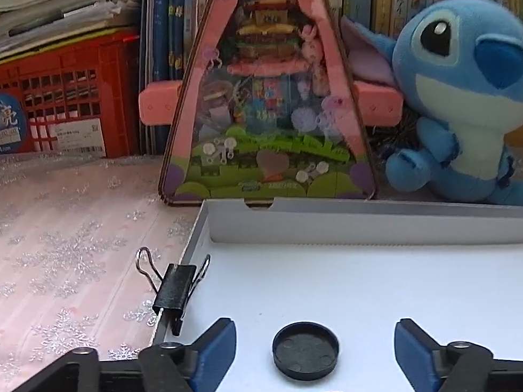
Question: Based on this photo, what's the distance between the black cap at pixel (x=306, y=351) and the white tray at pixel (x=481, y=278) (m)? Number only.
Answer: 0.135

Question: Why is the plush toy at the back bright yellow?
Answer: The plush toy isn't yellow; it's blue.

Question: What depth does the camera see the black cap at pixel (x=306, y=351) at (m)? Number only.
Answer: 0.193

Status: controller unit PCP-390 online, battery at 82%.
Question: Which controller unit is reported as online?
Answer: PCP-390

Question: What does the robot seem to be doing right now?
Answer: It seems to be lining up its open gripper to pick up the round black object.

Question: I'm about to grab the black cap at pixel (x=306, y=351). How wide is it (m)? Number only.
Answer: 0.034

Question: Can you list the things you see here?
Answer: I see a white tray, a round black cap-like object, a black binder clip, a blue plush toy, a colourful triangular toy, a red basket, some books, a pink patterned cloth and the gripper's fingers.

